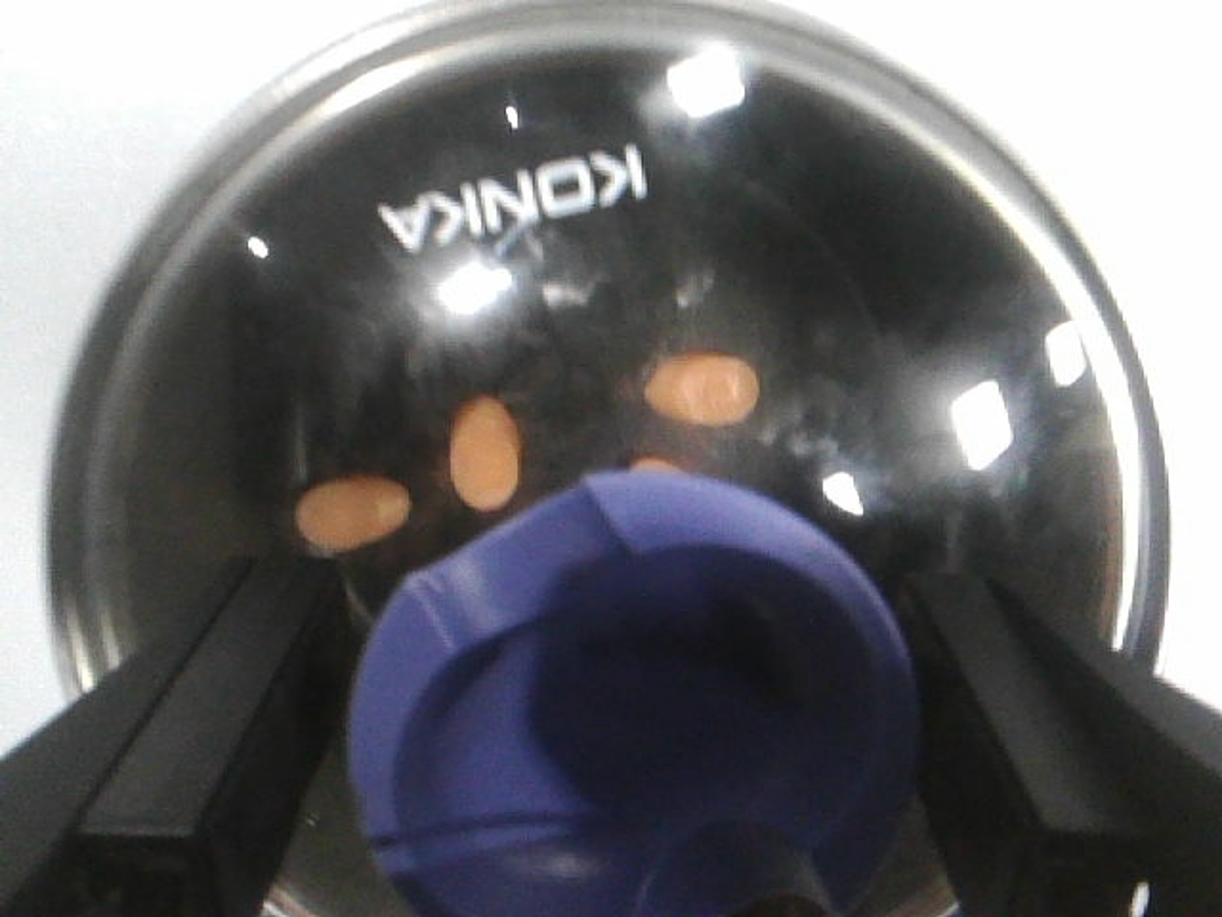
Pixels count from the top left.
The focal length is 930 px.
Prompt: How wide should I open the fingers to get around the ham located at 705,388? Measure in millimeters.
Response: 18 millimeters

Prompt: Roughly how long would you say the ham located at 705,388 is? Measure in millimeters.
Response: 27 millimeters

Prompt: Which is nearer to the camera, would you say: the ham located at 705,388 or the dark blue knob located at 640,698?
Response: the dark blue knob

